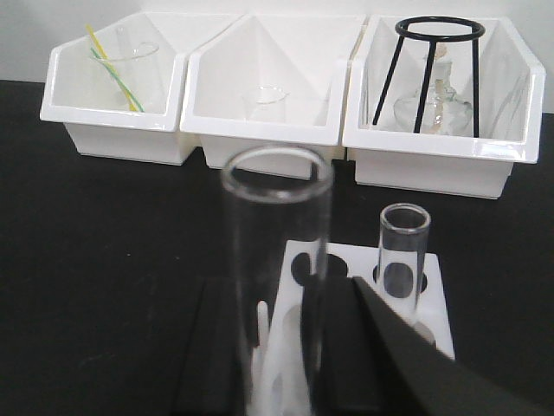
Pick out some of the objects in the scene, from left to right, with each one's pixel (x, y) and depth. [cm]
- white plastic bin: [80, 94], 47.7 cm
- clear glass beaker: [277, 199], 8.0 cm
- white plastic bin: [305, 57], 56.5 cm
- clear glass beaker: [404, 227], 15.6 cm
- white plastic bin: [512, 79], 40.3 cm

